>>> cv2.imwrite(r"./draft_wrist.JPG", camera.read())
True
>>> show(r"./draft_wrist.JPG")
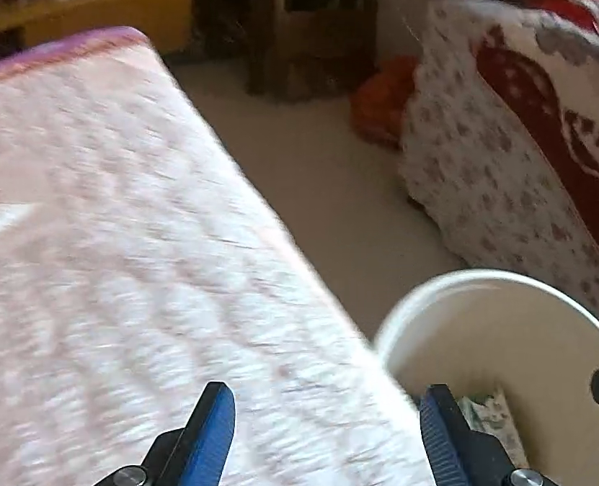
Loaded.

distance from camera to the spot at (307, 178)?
Around 1089 mm
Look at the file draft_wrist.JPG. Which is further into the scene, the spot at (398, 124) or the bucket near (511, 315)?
The spot at (398, 124)
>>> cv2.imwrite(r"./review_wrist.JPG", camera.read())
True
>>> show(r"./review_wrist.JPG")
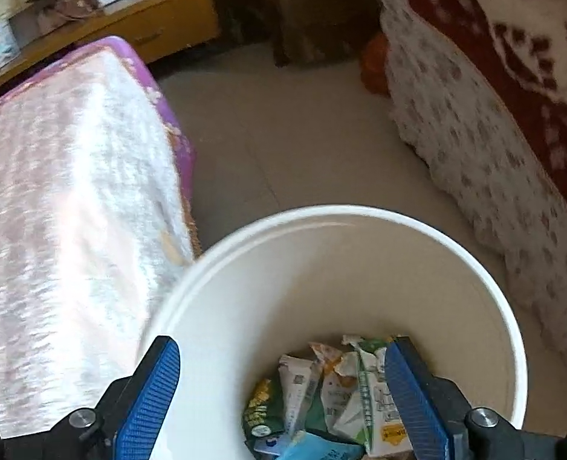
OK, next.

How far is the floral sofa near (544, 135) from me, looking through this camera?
Around 346 mm
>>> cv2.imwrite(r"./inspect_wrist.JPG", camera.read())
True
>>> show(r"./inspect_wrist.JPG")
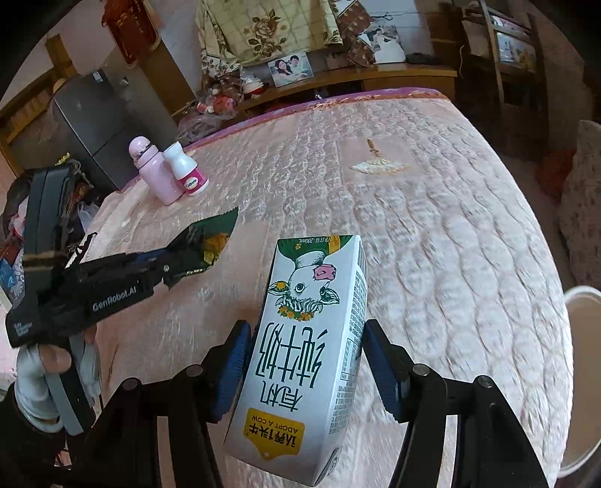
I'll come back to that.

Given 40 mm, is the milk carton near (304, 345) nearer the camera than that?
No
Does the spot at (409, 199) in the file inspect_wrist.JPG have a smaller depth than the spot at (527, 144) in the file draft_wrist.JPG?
Yes
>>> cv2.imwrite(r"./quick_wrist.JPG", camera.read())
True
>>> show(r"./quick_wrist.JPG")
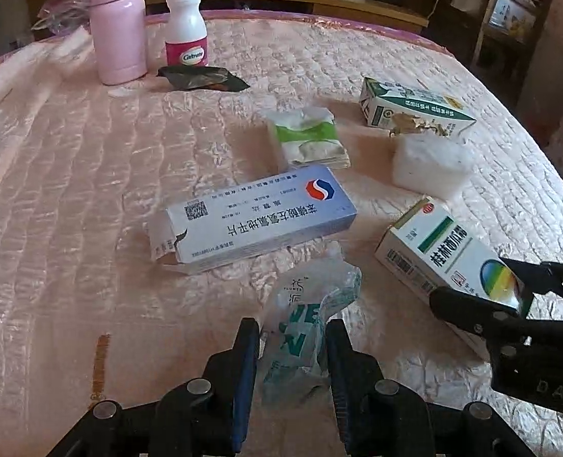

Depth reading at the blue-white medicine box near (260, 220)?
Around 178 mm
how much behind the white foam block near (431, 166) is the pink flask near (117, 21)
Around 50 mm
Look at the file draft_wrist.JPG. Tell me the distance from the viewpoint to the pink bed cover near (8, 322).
Around 211 mm
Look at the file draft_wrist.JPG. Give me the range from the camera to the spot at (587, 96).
Around 522 mm
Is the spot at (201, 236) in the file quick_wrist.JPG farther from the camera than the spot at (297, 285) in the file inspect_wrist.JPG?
Yes
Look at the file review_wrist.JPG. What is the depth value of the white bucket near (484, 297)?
Around 236 mm
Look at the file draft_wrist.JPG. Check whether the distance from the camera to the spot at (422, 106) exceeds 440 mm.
Yes
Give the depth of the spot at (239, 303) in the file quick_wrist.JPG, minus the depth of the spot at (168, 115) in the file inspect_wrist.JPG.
-1316 mm
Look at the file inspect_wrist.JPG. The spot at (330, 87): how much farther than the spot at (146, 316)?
Around 796 mm
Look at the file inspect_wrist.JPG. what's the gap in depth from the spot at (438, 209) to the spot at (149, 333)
Around 35 mm
